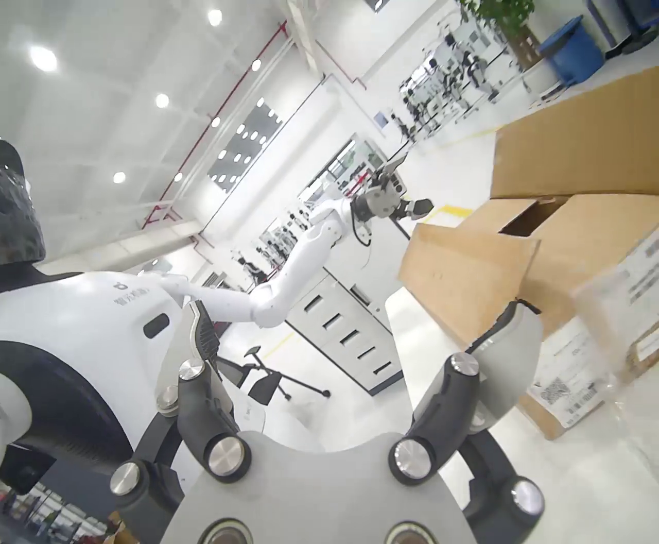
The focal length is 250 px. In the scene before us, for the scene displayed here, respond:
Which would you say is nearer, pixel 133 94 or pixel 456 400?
pixel 456 400

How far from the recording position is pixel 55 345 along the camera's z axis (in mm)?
285

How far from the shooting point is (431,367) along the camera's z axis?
498 mm

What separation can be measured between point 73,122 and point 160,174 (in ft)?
5.905

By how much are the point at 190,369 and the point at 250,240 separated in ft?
18.245

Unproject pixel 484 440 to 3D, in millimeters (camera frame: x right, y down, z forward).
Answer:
(51, 51, 80)

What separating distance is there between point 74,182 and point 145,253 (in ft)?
5.004

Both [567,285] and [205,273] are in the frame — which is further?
[205,273]

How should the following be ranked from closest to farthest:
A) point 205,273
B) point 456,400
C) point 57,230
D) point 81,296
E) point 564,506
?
1. point 456,400
2. point 564,506
3. point 81,296
4. point 57,230
5. point 205,273

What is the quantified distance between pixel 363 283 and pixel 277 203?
4474 millimetres

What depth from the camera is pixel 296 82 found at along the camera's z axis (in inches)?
174.72

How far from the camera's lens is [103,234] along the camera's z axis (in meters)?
4.438

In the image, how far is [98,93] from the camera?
2780 mm

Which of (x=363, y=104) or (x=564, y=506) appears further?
(x=363, y=104)

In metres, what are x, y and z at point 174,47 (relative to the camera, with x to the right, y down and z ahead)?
(-2.036, -3.168, 3.036)

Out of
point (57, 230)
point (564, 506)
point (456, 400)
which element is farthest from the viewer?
point (57, 230)

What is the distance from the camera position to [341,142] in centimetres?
466.8

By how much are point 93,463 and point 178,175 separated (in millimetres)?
5914

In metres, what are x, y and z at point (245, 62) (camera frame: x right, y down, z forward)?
(-1.400, -3.841, 4.072)

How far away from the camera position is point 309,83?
441.7 centimetres

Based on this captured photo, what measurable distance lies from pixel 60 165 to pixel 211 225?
262.8cm

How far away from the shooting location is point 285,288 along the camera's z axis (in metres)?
0.666

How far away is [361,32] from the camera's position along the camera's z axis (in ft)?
12.811
